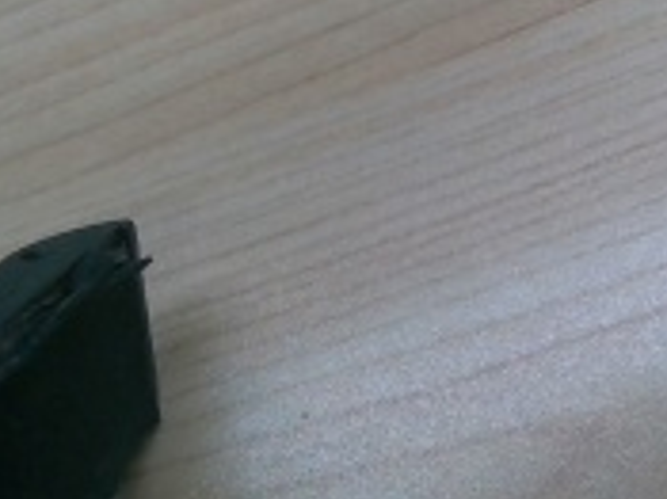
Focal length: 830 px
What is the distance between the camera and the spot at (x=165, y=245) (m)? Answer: The camera is 0.111 meters from the spot at (x=165, y=245).
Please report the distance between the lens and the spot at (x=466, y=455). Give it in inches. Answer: Close to 3.7 inches.
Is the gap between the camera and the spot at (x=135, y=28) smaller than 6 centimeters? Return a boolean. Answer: false
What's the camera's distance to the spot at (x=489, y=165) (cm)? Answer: 10.8 centimeters, roughly.
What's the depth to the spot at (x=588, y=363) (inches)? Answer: Estimated at 3.8 inches.
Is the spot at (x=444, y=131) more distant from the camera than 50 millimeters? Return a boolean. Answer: true
